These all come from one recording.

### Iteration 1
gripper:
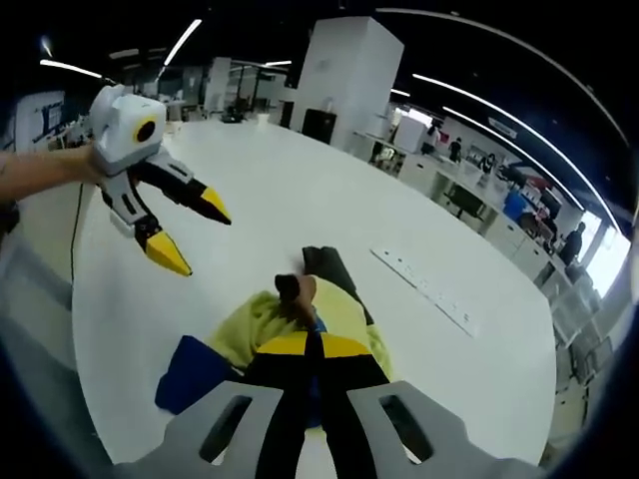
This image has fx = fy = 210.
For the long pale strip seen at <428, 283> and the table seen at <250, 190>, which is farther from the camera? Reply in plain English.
From the camera's viewpoint, the farther of the long pale strip seen at <428, 283> and the table seen at <250, 190> is the table.
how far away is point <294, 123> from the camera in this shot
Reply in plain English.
The camera is separated from point <294, 123> by 3023 mm.
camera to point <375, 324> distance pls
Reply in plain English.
Along the camera's viewing axis, point <375, 324> is 293 mm out.
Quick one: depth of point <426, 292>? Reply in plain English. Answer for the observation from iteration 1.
The camera depth at point <426, 292> is 371 mm.
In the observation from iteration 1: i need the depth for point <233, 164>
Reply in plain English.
Seen from the camera, point <233, 164> lies at a depth of 661 mm.

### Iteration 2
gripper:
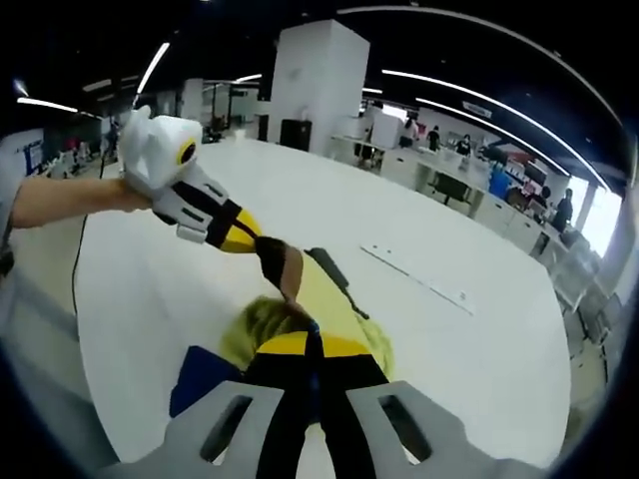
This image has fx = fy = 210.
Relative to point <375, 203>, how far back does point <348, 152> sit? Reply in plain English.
Point <348, 152> is more remote from the camera than point <375, 203> by 2585 mm.
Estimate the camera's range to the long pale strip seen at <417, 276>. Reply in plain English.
Seen from the camera, the long pale strip seen at <417, 276> lies at a depth of 394 mm.
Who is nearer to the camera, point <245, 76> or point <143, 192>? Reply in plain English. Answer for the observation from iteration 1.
Between point <245, 76> and point <143, 192>, the one more in the foreground is point <143, 192>.

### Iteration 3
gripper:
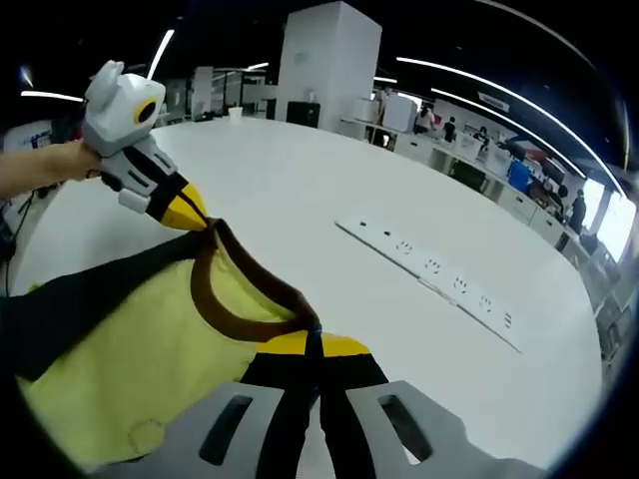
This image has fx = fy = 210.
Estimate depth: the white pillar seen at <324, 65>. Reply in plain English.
The camera sees the white pillar seen at <324, 65> at a depth of 1989 mm.

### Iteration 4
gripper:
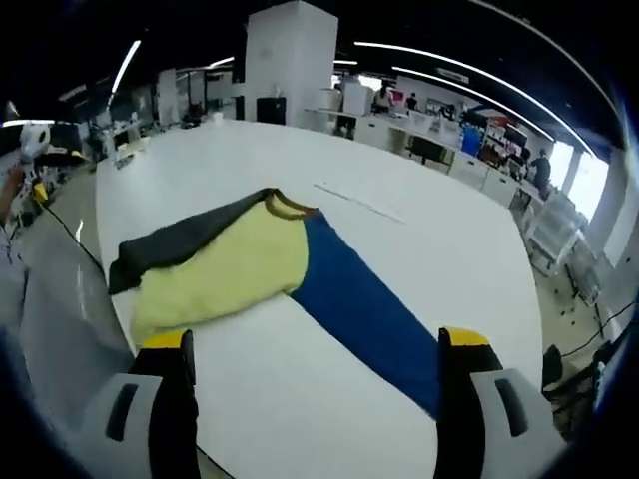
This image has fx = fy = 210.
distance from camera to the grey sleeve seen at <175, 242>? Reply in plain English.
The range from the camera to the grey sleeve seen at <175, 242> is 330 mm.
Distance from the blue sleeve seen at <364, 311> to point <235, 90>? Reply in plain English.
The straight-line distance between point <235, 90> and the blue sleeve seen at <364, 311> is 6835 mm.

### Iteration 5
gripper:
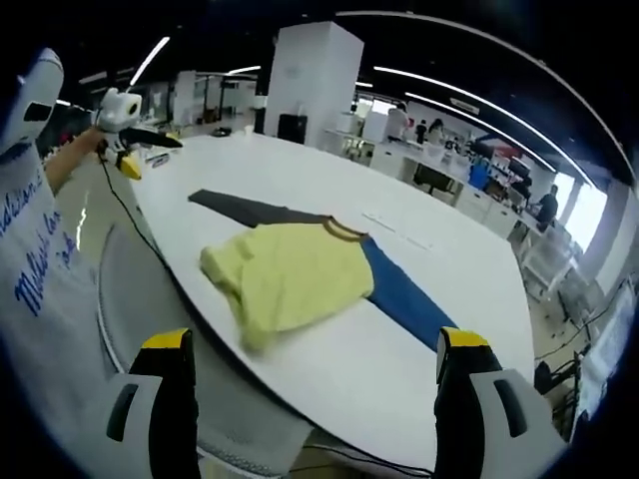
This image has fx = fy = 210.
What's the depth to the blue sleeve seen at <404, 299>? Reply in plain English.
The blue sleeve seen at <404, 299> is at a depth of 418 mm.
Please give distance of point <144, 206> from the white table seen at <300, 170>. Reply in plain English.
Measured point to point, point <144, 206> and the white table seen at <300, 170> are 701 mm apart.
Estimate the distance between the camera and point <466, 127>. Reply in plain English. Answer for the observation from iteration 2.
The range from the camera to point <466, 127> is 4544 mm.
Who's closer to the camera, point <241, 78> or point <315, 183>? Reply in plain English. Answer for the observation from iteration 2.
Between point <241, 78> and point <315, 183>, the lens is nearest to point <315, 183>.

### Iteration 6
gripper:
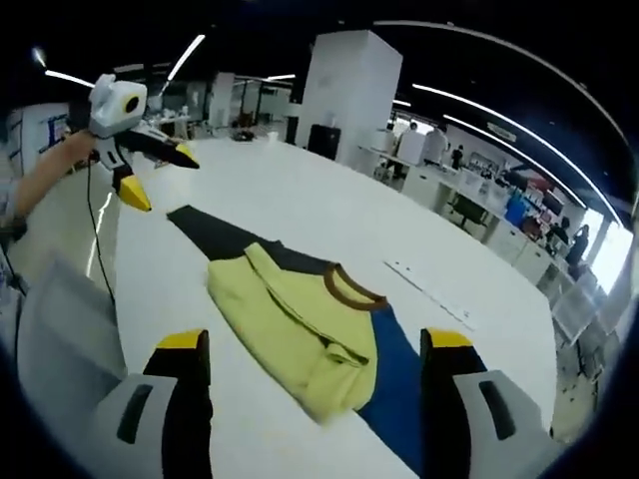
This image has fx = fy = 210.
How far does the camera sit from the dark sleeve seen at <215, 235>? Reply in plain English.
From the viewpoint of this photo, the dark sleeve seen at <215, 235> is 464 mm away.
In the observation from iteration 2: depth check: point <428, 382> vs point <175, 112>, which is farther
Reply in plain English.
Between point <428, 382> and point <175, 112>, the one lying at greater depth is point <175, 112>.
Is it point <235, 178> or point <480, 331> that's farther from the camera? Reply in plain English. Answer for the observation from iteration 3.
Given point <235, 178> and point <480, 331>, the farther one from the lens is point <235, 178>.
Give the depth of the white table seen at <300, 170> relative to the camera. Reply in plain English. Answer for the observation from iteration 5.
From the lens, the white table seen at <300, 170> is about 967 mm away.
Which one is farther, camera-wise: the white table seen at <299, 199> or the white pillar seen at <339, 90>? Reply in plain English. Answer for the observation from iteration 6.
Of the white table seen at <299, 199> and the white pillar seen at <339, 90>, the more remote from the camera is the white pillar.
